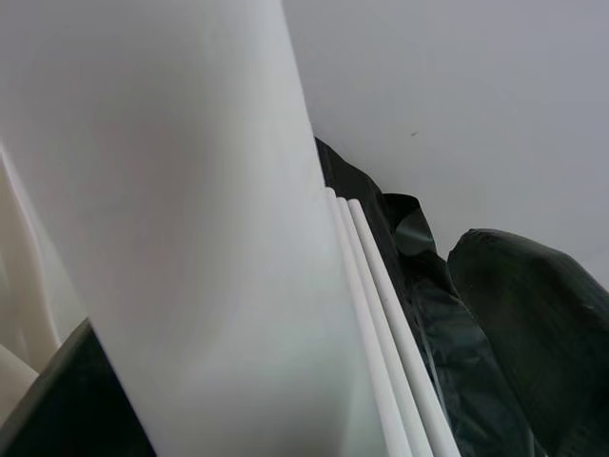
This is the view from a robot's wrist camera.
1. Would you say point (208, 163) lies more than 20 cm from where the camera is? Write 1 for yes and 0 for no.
0
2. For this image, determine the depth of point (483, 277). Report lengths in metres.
approximately 0.082 m
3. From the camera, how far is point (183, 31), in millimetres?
approximately 89 mm
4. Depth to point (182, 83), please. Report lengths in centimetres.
approximately 8.2 cm
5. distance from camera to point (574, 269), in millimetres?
approximately 72 mm
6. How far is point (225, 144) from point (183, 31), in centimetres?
approximately 2.7 cm
